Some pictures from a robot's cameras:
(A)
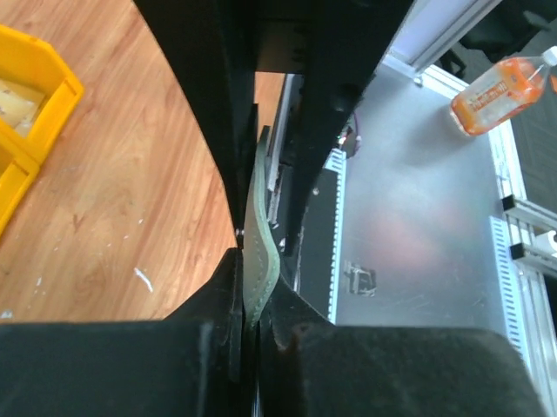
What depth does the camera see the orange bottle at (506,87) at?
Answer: 73.7 cm
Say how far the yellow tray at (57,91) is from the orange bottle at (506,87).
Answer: 76.4 cm
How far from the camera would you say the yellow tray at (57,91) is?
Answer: 41.7 cm
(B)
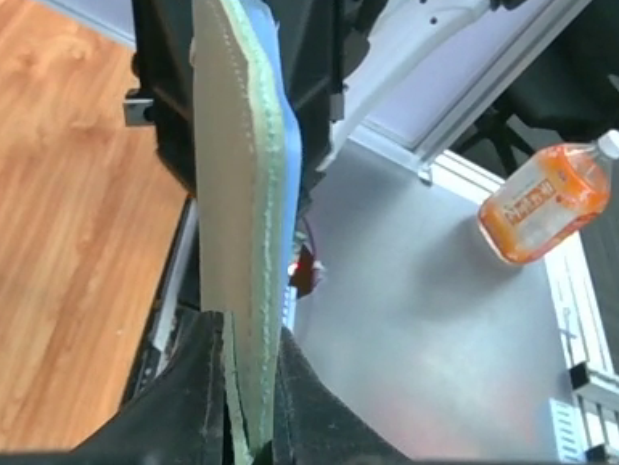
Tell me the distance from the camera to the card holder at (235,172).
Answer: 10.4 cm
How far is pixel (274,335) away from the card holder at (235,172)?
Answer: 2.5 cm
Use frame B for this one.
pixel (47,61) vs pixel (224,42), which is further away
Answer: pixel (47,61)
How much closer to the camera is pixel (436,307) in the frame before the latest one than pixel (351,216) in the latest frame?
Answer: 23.2 cm
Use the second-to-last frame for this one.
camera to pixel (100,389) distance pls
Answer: 3.0 cm
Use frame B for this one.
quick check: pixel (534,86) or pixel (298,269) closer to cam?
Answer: pixel (298,269)
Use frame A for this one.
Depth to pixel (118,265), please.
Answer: 41.3 cm
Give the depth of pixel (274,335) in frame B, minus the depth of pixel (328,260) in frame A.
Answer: -44.0 cm
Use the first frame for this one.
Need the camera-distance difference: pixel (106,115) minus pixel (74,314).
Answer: 10.7 cm
